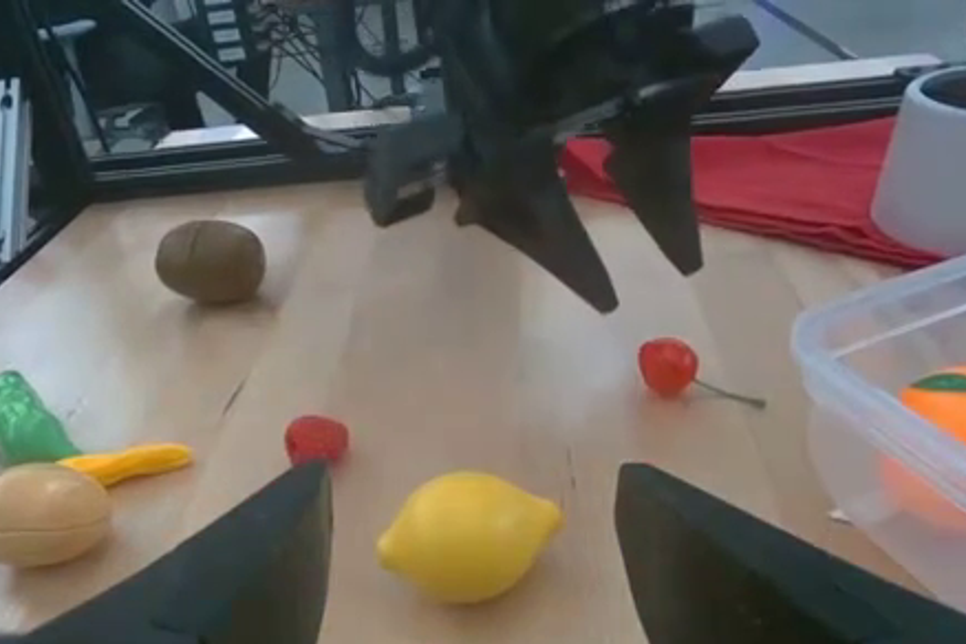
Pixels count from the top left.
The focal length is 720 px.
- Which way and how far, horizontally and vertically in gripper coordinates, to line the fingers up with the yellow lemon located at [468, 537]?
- Right 0.9 cm; down 6.9 cm.
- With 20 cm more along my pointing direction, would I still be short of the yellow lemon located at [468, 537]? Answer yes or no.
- No.
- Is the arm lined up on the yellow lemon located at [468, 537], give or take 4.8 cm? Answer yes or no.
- No.
